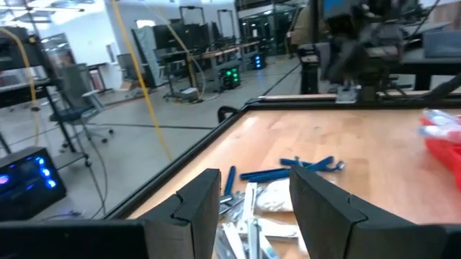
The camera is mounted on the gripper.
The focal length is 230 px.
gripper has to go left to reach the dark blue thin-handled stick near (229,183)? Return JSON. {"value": true}
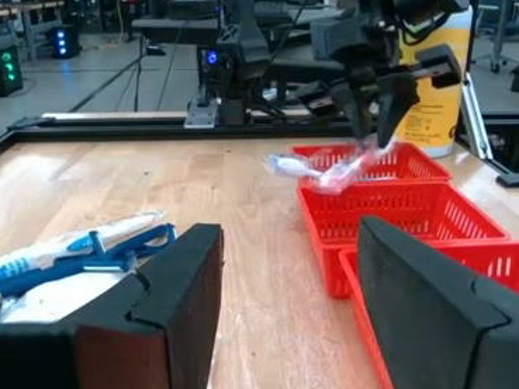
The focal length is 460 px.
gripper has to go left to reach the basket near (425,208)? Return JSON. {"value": false}
